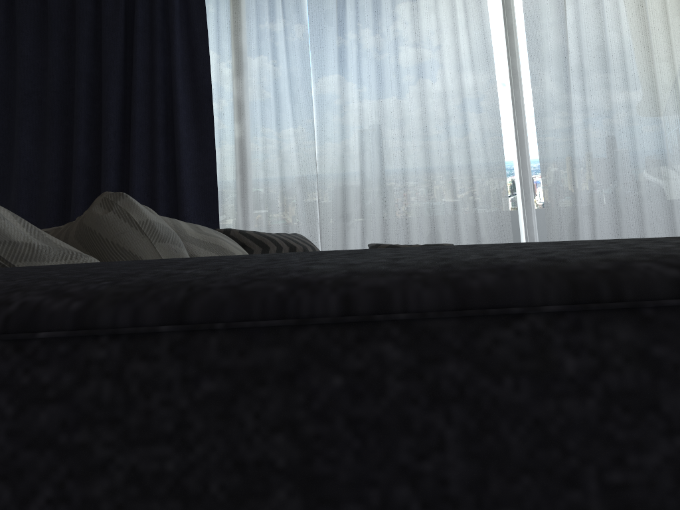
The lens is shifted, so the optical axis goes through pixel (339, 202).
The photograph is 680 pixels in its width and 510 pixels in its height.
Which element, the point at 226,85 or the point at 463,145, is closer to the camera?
the point at 463,145

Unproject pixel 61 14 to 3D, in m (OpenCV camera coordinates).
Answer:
(-1.77, -1.19, 3.73)

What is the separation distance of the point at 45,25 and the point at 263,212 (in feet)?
6.15

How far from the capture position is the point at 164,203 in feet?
11.6

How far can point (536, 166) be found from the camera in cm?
357

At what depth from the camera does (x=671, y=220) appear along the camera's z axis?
10.5 feet

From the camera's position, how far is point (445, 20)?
359 centimetres

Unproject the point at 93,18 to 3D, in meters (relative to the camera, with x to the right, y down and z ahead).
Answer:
(-1.57, -1.17, 3.73)

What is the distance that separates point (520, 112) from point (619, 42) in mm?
673

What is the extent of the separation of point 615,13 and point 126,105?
9.82ft

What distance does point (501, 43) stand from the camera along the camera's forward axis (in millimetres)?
3626

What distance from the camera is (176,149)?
3.53m

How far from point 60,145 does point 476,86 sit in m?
2.56

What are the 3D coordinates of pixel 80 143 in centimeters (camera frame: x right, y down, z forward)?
(-158, -36, 357)

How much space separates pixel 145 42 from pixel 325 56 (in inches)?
44.5

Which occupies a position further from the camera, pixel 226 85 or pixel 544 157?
pixel 226 85

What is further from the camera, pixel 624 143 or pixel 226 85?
pixel 226 85

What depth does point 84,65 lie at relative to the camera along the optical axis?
3649 mm

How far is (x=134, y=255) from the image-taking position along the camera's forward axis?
0.78 m

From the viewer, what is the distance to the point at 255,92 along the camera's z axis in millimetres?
3670

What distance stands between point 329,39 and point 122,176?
5.02 feet
